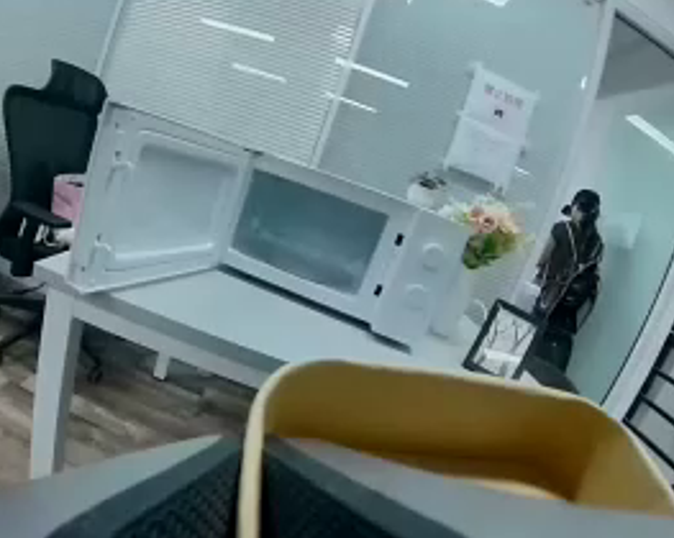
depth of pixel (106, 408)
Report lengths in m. I'd say 1.18 m.
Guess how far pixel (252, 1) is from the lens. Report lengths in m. 1.44 m or so.
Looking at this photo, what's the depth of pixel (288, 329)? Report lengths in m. I'd estimate 0.63 m.
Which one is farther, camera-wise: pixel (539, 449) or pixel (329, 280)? Pixel (329, 280) lies farther out.
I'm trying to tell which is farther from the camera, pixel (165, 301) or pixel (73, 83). Pixel (73, 83) is further.
